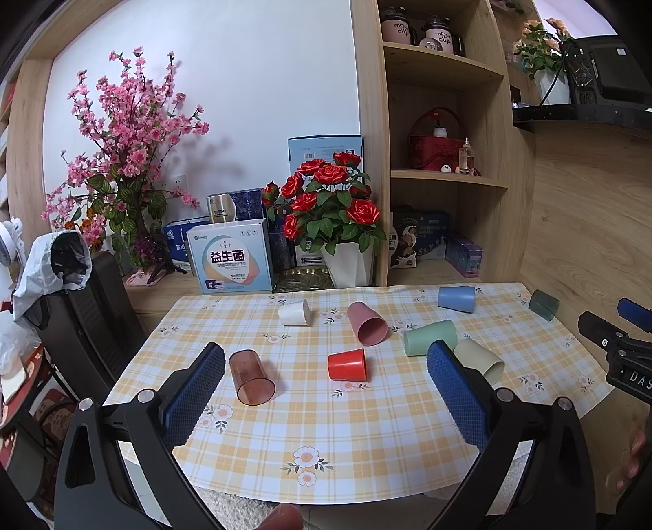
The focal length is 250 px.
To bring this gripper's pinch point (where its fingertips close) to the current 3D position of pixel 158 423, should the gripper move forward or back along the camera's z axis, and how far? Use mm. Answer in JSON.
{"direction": "back", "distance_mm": 72}

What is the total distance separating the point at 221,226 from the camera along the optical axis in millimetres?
774

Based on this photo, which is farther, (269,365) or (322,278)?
(322,278)

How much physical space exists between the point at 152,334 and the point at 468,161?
44.22 inches

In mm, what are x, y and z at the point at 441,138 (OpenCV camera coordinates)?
(421, -474, 738)

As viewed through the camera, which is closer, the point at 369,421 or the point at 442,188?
the point at 369,421

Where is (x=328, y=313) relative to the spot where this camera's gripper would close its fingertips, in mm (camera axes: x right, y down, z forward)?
(12, 81, 542)

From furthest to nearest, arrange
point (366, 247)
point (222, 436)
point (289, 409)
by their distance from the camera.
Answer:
1. point (366, 247)
2. point (289, 409)
3. point (222, 436)

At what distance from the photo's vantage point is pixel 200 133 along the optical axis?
71.3 cm

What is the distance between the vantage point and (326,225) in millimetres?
595

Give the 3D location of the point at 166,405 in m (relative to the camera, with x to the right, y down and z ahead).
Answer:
(-0.054, 0.046, 0.064)

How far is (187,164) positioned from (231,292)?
24.80 inches

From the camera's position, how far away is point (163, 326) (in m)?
0.624

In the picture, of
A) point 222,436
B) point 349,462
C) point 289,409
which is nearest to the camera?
point 349,462

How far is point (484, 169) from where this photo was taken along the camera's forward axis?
28.52 inches

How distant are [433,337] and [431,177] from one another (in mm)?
424

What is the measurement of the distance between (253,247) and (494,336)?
76.0cm

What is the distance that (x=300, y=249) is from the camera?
100.0 centimetres

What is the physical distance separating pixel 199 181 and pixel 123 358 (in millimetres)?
802

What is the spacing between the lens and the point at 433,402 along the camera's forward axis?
15.12 inches

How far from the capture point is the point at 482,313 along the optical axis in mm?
615

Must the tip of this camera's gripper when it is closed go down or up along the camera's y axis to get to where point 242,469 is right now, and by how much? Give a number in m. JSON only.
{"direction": "down", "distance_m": 0.271}

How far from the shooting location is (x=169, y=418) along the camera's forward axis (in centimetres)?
6.1

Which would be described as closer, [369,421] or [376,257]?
[369,421]

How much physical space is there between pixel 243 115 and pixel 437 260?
1.029 metres

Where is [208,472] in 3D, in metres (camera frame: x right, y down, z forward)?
(-0.181, 0.316, 0.267)

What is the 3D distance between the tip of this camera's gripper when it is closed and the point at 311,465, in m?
0.308
